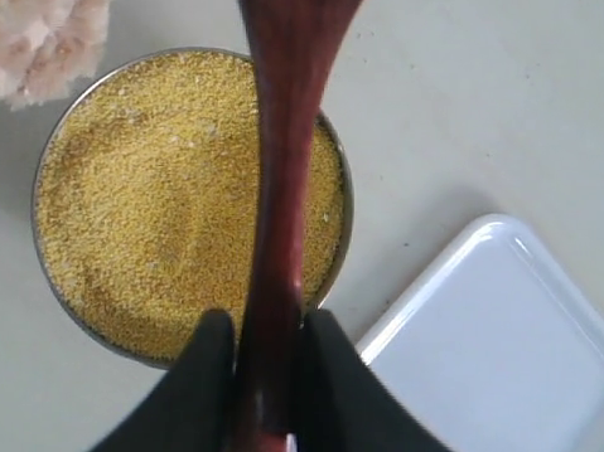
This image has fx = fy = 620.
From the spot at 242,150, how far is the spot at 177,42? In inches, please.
about 3.4in
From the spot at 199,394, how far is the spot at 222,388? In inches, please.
about 0.2in
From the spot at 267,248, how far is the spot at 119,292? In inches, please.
about 7.6in
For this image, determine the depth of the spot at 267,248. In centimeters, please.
about 10.4cm
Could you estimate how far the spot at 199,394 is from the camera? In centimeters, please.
about 8.5cm
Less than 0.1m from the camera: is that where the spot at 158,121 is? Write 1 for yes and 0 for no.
0
